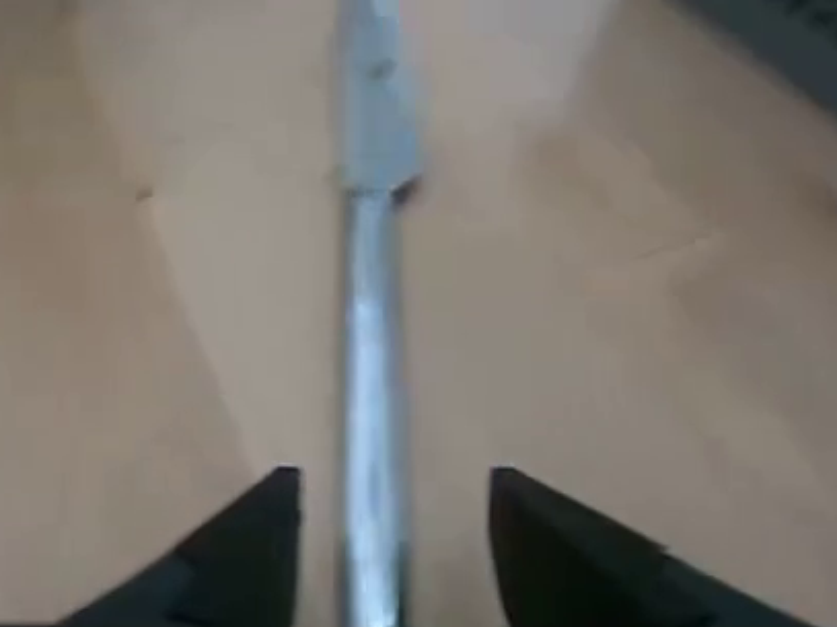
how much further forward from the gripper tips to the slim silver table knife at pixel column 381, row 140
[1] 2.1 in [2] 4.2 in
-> 2
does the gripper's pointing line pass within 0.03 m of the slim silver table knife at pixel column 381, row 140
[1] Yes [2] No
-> 2
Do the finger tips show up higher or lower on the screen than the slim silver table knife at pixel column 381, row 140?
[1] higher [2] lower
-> 2
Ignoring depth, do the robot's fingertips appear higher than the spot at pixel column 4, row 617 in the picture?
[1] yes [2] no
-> 1
